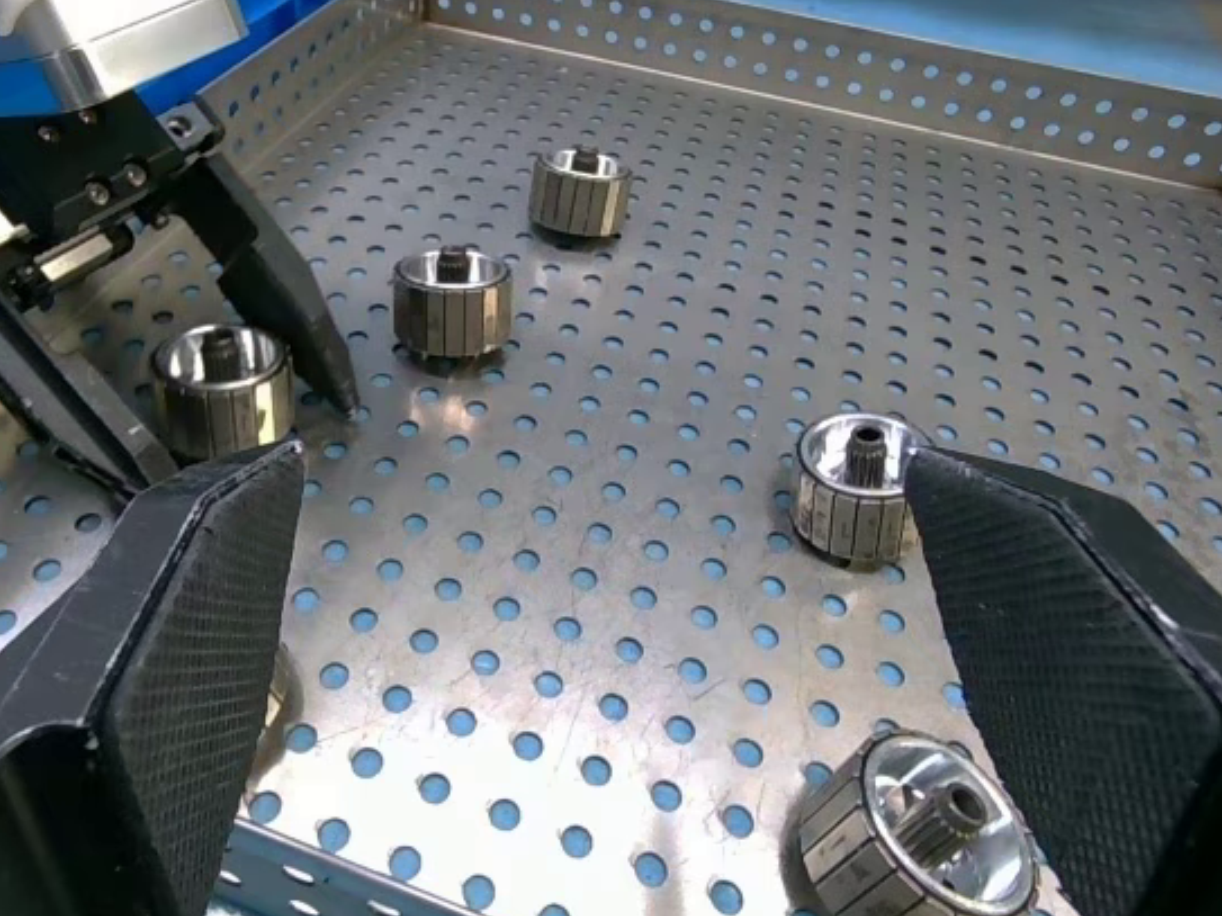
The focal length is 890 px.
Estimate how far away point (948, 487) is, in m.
0.093
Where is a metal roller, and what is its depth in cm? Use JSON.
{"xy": [854, 455], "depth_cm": 22.1}
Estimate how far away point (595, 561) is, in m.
0.220
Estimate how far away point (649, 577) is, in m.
0.218
